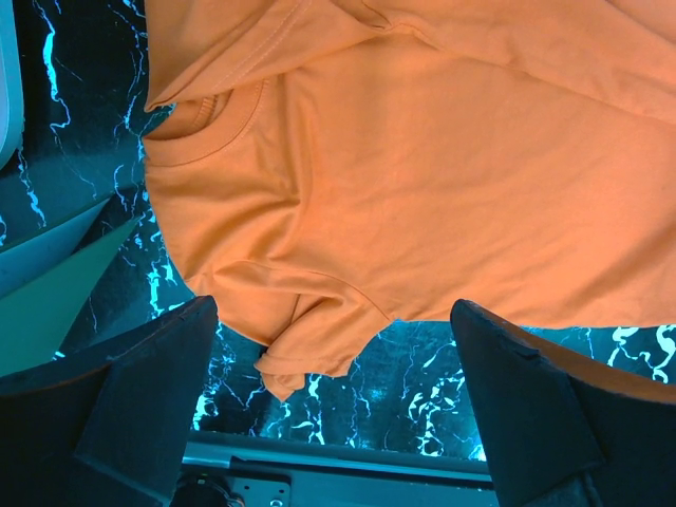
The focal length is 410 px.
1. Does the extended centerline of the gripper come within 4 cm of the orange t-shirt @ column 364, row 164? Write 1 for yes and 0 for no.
0
